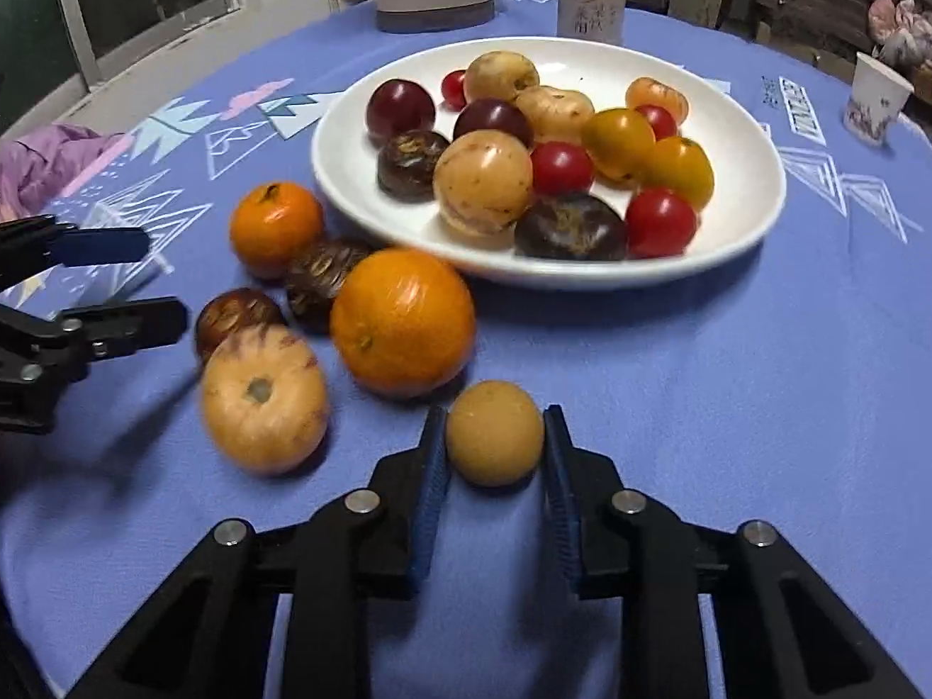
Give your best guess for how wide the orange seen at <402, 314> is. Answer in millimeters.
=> 45 mm
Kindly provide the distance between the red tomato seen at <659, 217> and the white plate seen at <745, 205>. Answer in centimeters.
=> 6.7 cm
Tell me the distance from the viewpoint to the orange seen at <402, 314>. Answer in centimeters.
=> 12.1 cm
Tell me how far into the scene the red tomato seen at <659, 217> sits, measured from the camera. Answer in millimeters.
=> 157 mm
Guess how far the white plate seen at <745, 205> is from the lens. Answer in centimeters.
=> 18.3 cm
